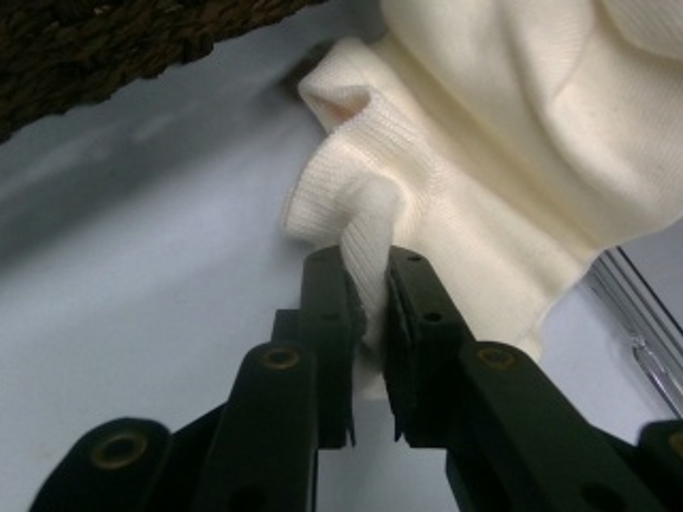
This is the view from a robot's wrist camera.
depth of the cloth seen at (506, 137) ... 0.100 metres.
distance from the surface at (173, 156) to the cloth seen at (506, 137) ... 0.079 metres.
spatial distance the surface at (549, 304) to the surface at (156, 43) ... 0.108 metres.
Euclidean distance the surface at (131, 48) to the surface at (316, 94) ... 0.044 metres.
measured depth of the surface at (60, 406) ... 0.095 metres.
